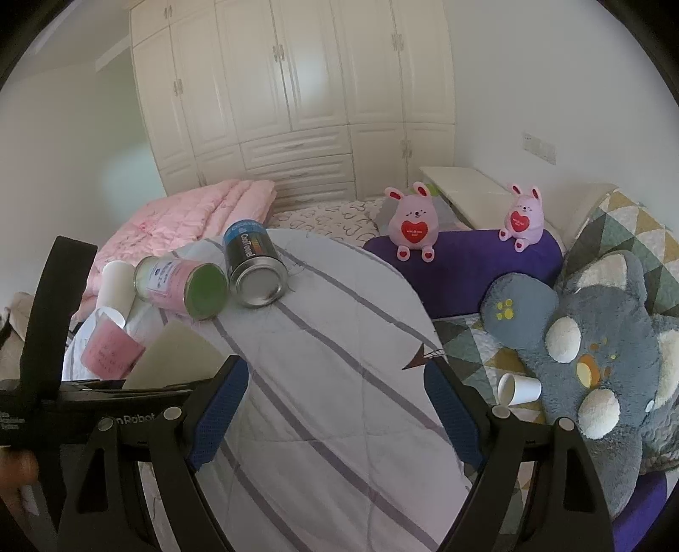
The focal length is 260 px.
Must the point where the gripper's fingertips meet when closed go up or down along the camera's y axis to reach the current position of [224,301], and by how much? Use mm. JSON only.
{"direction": "up", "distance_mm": 24}

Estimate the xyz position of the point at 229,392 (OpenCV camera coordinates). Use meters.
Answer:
(-0.041, 0.039, 0.090)

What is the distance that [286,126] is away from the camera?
1537 mm

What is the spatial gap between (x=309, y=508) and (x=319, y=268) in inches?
9.99

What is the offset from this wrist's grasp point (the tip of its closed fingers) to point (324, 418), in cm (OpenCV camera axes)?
(-0.8, 5.8, 4.8)

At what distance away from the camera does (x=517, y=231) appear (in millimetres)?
521

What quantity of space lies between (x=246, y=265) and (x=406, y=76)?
1834mm

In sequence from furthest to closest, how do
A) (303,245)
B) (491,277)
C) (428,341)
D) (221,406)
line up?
1. (491,277)
2. (303,245)
3. (428,341)
4. (221,406)

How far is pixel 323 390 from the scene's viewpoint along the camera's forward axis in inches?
7.73

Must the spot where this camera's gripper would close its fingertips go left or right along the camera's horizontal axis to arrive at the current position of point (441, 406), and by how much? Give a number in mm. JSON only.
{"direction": "right", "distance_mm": 41}

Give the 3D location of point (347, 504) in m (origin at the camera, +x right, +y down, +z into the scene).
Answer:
(0.008, 0.136, 0.126)

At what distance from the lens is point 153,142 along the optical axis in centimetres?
147.7

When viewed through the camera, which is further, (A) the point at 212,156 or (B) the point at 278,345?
(A) the point at 212,156

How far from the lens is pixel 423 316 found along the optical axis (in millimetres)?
248

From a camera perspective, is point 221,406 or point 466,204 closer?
point 221,406

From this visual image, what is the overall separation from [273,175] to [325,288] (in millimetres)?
1756

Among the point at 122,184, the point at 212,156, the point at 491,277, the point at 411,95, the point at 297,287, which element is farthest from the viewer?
the point at 122,184

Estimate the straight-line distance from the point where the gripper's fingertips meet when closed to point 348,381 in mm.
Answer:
79

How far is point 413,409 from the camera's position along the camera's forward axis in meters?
0.173

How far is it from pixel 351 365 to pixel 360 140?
178.6 centimetres

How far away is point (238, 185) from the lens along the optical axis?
1.360 m

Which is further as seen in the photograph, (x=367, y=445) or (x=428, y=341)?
(x=428, y=341)

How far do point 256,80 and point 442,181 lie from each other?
138.6 centimetres

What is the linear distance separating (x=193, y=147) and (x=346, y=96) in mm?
1192

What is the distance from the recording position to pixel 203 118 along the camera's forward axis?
143.0 cm

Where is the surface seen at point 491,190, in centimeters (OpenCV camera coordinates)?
(78.3, -50.3, 107.4)

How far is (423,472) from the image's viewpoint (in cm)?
13.6
